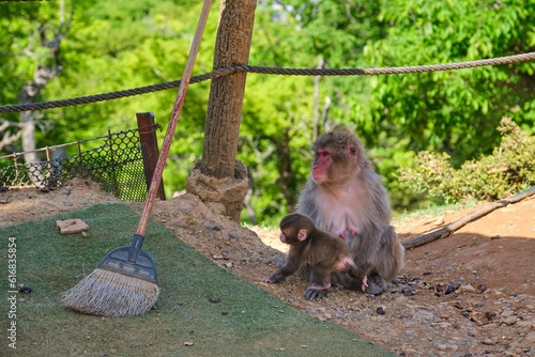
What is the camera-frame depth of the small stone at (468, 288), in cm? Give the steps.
Edge pixels: (458, 289), (476, 289)
True span parallel to the image plane ≈ 12.4 cm
Span in pixels = 476 - 458 = 18 px
Focal length ≈ 770 px
Depth = focal length * true span / span in pixels = 770 * 12.4 / 18 = 530.4 cm
